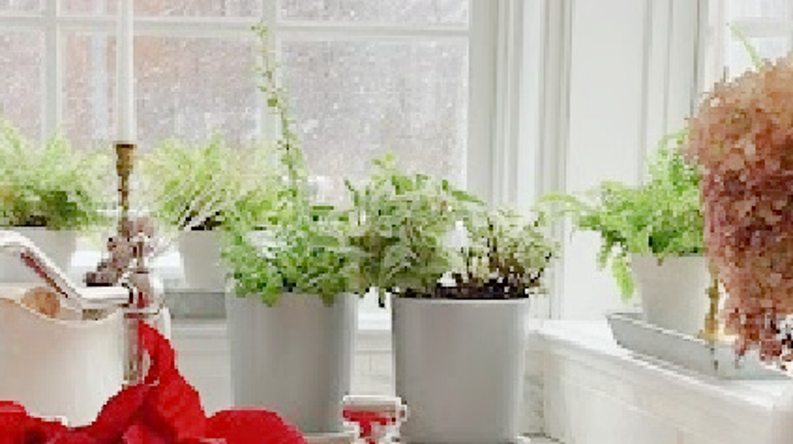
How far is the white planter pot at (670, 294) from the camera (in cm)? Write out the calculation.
Edges: (688, 254), (688, 337)
Actual size ≈ 8.4 cm
Size in the image = 337 − 254 = 83 px
Focal length ≈ 2340 px
Depth = focal length × actual size / size in the image = 2340 × 8.4 / 83 = 236.8 cm
